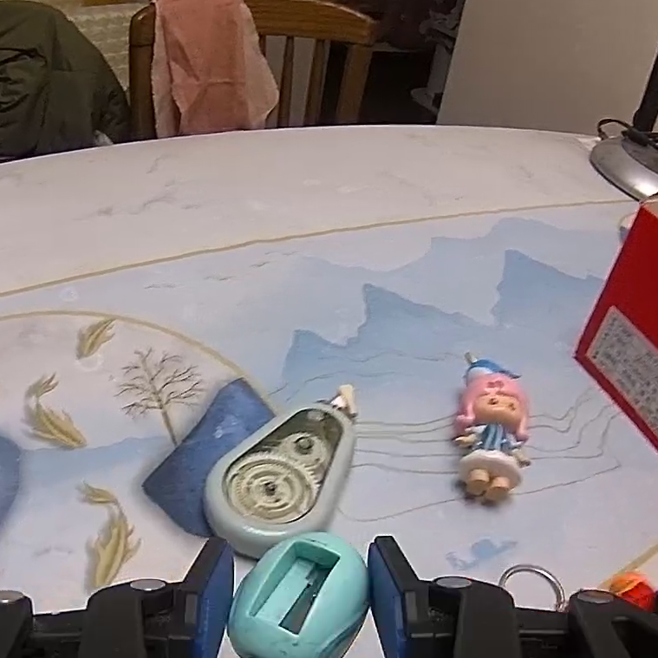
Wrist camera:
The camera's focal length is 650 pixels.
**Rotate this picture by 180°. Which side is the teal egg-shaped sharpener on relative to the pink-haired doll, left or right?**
Right

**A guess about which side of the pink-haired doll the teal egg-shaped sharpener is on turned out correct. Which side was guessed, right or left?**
Left

